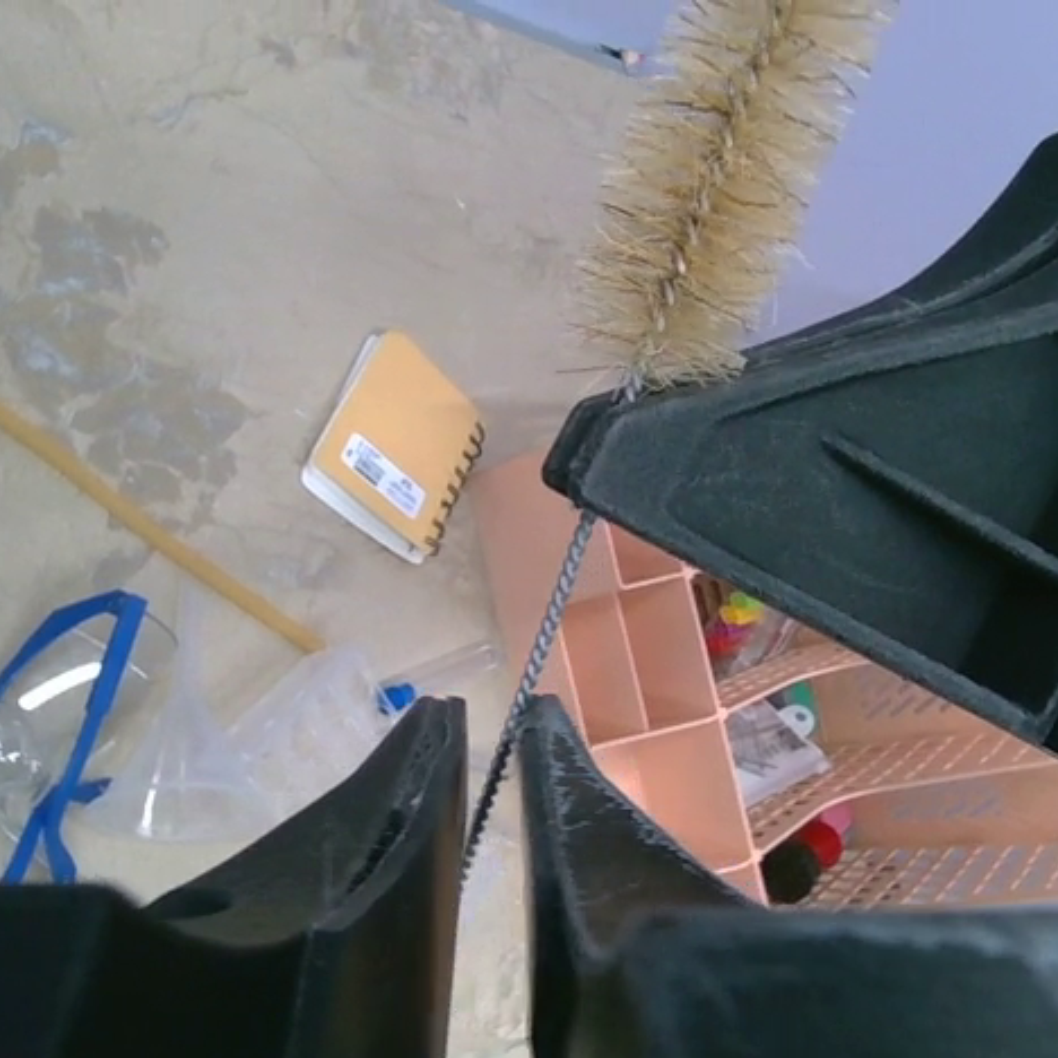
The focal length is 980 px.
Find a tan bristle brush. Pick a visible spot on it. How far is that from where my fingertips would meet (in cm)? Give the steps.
Where the fingertips would meet: at (492, 716), depth ~ 14.8 cm
Tan bristle brush: at (738, 118), depth ~ 11.0 cm
Ahead = object depth - fingertip depth = 11.0 - 14.8 = -3.8 cm
Right of the fingertips ~ 3.0 cm
Down from the fingertips ~ -7.4 cm
Total distance = sqrt(ahead**2 + right**2 + down**2) = sqrt((-3.8)**2 + 3.0**2 + (-7.4)**2) = 8.8 cm
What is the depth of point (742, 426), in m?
0.126
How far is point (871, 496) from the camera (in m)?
0.136
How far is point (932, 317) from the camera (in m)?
0.139
